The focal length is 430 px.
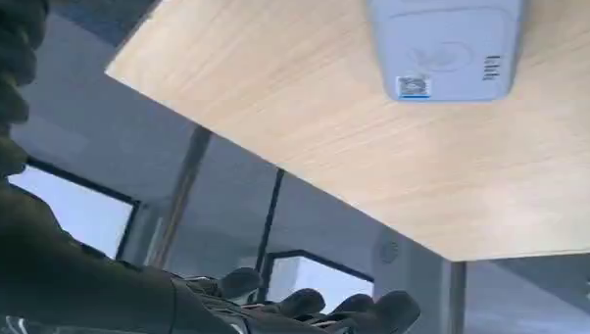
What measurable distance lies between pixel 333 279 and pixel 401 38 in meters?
3.578

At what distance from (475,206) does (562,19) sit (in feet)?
1.033

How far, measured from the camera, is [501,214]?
1.761 ft

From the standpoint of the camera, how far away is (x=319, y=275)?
3600 mm

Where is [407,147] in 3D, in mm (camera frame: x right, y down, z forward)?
(114, -19, 426)

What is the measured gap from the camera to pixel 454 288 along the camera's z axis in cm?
197.9

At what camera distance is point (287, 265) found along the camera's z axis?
3.674 meters

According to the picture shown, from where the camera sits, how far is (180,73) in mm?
392

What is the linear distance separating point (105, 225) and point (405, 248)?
7.723ft

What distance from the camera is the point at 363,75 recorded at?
13.36 inches

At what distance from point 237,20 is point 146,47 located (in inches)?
3.80

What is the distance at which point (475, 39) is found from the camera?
24.9 centimetres

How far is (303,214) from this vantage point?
2880 millimetres

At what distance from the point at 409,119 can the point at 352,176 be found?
0.507ft

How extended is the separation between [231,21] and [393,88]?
0.128m

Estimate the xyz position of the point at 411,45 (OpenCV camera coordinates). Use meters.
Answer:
(0.072, -0.075, 0.266)

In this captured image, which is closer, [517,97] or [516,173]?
[517,97]

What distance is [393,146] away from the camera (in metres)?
0.428

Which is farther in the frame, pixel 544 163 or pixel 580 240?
pixel 580 240

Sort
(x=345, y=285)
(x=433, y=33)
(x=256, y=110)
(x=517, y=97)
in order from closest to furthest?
(x=433, y=33) < (x=517, y=97) < (x=256, y=110) < (x=345, y=285)

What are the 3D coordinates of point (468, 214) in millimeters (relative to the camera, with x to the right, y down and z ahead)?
(235, 64, 558)

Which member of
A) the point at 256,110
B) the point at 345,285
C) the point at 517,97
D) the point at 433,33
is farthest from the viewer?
the point at 345,285

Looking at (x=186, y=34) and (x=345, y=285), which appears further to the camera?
(x=345, y=285)
